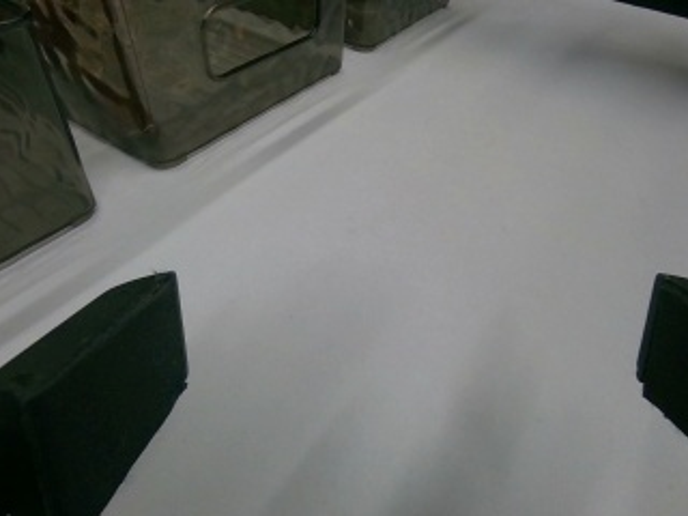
please estimate depth for the surface at column 63, row 246
A: 18.6 cm
B: 11.1 cm
C: 6.6 cm
D: 31.3 cm
A
What's farther from the viewpoint: the surface at column 639, row 284 or the surface at column 523, row 400?
A: the surface at column 639, row 284
B: the surface at column 523, row 400
A
Roughly how much farther back than the surface at column 185, row 147 is the surface at column 686, row 44?
A: 36.4 cm
B: 16.9 cm
C: 24.8 cm
D: 53.4 cm
B
